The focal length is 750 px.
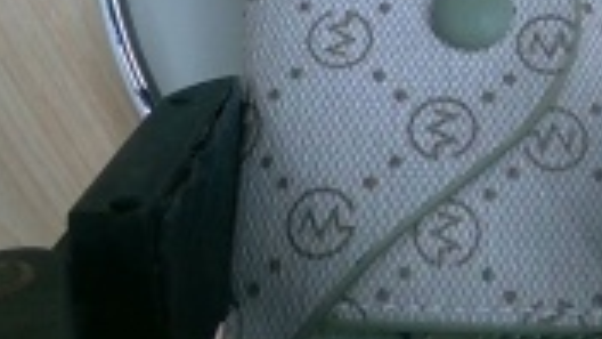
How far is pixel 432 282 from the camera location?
83mm

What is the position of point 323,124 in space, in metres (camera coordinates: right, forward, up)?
(0.003, 0.087, 0.005)

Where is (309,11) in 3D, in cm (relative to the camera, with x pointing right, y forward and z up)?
(0.1, 8.9, 1.9)

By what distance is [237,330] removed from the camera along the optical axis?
0.293ft

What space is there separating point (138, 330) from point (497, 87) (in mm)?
46

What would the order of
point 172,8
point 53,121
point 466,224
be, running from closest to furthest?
1. point 466,224
2. point 172,8
3. point 53,121

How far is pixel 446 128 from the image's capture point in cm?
8.5

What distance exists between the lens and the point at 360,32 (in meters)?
0.087

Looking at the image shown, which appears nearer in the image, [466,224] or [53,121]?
[466,224]

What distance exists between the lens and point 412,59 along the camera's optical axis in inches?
3.40

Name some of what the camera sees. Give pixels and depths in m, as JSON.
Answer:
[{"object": "grey patterned key pouch", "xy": [446, 35], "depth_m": 0.086}]

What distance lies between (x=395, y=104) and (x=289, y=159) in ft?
0.046

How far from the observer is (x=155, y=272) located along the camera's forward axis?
7.0cm

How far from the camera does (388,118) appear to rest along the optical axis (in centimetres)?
8.6

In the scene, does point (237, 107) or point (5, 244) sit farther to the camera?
point (5, 244)

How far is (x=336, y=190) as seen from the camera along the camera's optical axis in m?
0.086

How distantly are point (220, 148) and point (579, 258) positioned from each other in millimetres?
42
